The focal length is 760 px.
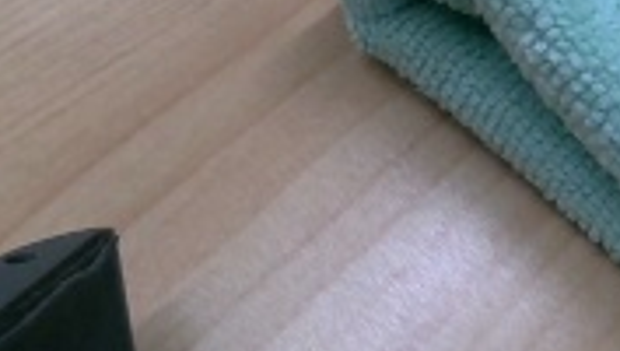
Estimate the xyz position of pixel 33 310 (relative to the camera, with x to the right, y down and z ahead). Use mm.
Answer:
(-24, 12, 73)

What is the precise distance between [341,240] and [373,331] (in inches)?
0.55

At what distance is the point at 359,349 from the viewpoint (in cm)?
9.8

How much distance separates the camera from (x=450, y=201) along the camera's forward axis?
0.351ft

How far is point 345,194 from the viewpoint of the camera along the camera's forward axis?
4.31 inches

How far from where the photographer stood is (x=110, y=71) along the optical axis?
0.411ft

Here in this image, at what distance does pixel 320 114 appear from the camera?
0.12 m

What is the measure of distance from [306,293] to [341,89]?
33 millimetres

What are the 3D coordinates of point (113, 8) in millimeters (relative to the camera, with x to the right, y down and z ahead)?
(-30, -26, 132)

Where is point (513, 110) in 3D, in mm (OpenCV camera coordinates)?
(26, -8, 97)

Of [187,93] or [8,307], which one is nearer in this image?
[8,307]

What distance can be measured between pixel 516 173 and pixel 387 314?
0.090 feet

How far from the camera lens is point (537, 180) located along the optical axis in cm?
10.1

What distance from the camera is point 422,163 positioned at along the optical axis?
11.1 centimetres

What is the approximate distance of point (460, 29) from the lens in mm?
103

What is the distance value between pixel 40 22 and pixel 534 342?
9.1 cm

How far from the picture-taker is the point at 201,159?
0.379 feet

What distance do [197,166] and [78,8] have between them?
0.04m
